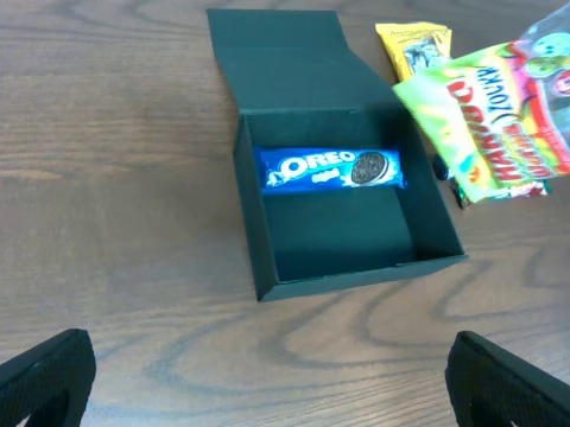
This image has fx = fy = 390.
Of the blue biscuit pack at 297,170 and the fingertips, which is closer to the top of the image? The blue biscuit pack at 297,170.
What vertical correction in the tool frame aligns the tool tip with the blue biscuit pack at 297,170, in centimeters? Down by 7.1 cm.
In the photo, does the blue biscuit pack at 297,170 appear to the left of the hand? no
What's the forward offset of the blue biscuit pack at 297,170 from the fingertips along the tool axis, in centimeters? Approximately 33.3 cm.
